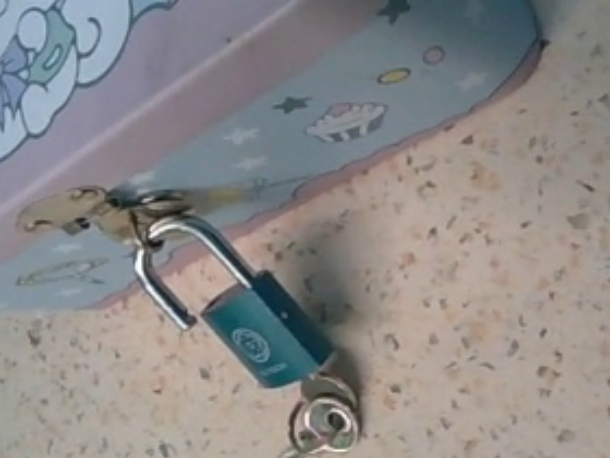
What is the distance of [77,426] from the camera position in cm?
27.5

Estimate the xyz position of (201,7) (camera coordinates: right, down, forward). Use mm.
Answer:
(-16, -35, 137)

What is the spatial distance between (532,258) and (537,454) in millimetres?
40

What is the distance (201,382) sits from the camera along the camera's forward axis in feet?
0.787

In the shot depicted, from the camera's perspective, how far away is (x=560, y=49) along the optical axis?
0.573ft

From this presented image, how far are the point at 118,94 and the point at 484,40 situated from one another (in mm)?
69

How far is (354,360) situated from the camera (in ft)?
0.675

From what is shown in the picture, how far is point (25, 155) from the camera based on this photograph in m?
0.167

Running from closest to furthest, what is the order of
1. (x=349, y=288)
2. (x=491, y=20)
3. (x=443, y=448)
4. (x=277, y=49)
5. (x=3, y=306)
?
1. (x=277, y=49)
2. (x=491, y=20)
3. (x=443, y=448)
4. (x=349, y=288)
5. (x=3, y=306)

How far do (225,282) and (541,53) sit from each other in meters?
0.107

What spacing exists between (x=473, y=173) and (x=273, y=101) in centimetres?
5.5

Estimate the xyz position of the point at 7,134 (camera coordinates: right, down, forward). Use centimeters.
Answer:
(-5.7, -1.9, 17.2)

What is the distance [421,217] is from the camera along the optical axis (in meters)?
0.195

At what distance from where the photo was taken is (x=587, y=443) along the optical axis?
0.166m

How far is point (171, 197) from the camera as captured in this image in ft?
0.613

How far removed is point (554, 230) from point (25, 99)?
10.8cm

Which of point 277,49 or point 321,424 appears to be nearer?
point 277,49

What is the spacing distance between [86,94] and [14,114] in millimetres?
23

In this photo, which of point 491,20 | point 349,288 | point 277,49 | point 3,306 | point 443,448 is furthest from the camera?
point 3,306

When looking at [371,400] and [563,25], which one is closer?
[563,25]

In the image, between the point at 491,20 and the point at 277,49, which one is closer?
the point at 277,49

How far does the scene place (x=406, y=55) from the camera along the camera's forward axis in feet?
0.498

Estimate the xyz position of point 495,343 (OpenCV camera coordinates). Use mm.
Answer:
(41, 24, 181)
